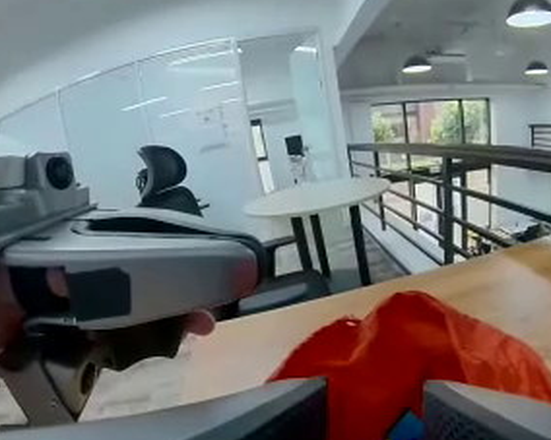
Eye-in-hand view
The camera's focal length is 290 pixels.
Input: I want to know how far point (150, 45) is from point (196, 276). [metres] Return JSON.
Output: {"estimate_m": 3.98}
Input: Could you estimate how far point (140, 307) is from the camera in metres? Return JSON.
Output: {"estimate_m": 0.12}
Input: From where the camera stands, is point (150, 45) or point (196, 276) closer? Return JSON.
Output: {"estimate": "point (196, 276)"}
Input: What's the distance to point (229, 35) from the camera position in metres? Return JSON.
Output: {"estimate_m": 3.17}
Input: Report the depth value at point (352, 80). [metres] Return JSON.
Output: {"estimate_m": 5.74}
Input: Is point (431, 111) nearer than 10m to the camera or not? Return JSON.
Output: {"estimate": true}
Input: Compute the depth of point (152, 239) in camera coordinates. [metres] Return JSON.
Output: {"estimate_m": 0.13}
